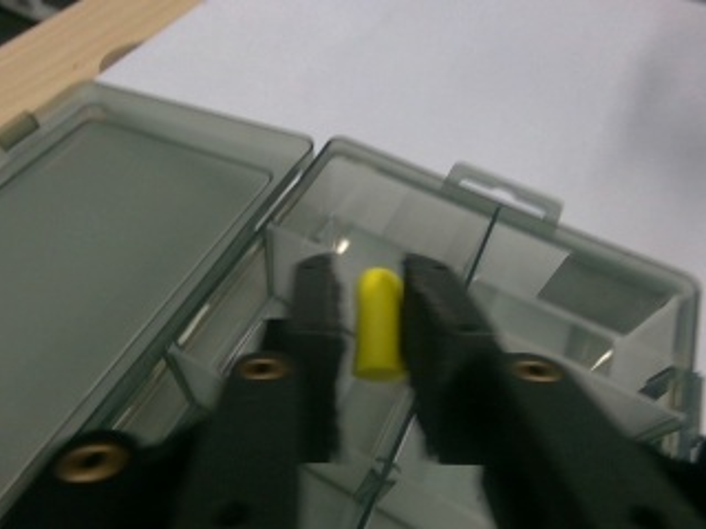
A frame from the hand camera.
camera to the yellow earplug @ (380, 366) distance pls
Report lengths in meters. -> 0.083
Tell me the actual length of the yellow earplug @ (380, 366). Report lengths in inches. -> 0.8
